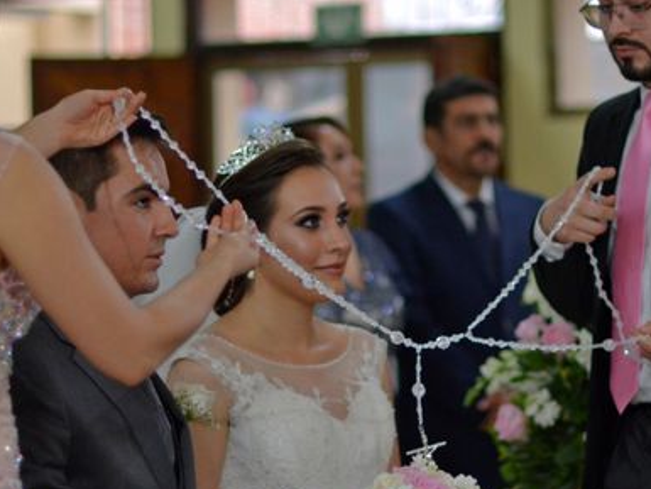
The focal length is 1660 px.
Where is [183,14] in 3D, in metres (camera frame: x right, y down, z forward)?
(-0.89, -1.44, 10.36)

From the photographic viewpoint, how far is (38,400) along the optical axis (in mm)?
2386

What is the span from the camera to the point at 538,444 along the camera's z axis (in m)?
3.93

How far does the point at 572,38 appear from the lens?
9.82 m

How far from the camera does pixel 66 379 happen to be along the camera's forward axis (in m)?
2.43

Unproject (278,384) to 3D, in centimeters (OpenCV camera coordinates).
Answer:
(-10, 29, 338)

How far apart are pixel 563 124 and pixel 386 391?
252 inches

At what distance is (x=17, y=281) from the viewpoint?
2229 mm

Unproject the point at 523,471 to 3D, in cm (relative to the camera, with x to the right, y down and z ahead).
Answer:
(47, 54, 397)

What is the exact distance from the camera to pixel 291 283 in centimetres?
341

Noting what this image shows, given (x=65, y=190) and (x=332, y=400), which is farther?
(x=332, y=400)

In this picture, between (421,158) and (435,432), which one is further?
(421,158)

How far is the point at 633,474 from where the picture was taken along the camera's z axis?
3.01m

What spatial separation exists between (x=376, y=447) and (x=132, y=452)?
1.04m

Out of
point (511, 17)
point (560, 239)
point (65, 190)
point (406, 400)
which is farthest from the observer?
point (511, 17)

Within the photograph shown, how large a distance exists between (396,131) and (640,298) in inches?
277

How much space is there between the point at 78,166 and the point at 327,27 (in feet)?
25.4

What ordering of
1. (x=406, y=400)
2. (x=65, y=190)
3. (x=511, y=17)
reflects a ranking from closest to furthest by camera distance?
(x=65, y=190) < (x=406, y=400) < (x=511, y=17)

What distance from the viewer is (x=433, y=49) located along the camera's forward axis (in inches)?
384

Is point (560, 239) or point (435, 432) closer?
point (560, 239)

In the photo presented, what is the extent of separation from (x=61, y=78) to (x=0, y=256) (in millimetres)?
7943

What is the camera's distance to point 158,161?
106 inches

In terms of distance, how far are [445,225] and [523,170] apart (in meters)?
4.36
